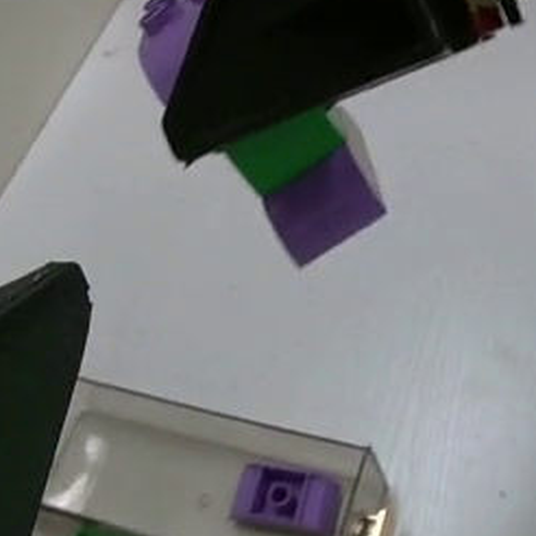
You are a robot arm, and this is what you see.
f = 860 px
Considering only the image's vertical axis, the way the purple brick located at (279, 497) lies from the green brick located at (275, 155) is down.
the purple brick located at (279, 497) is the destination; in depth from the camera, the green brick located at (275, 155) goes farther
